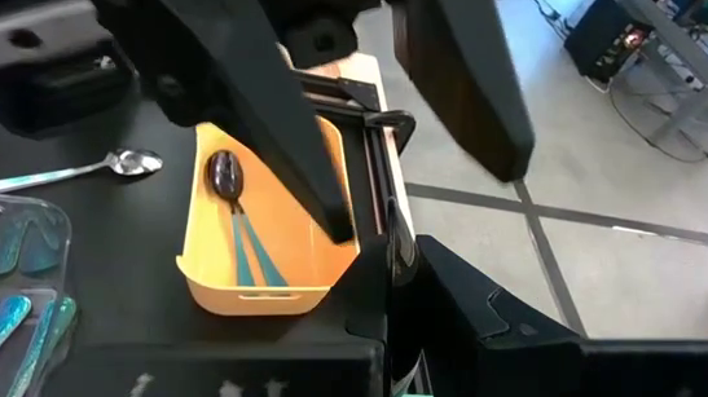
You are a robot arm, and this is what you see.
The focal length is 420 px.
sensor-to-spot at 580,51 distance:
3.03 m
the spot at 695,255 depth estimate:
2.04 m
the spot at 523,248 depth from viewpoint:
1.72 m
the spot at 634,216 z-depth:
2.09 m
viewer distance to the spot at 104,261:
0.37 m
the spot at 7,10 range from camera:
0.10 m
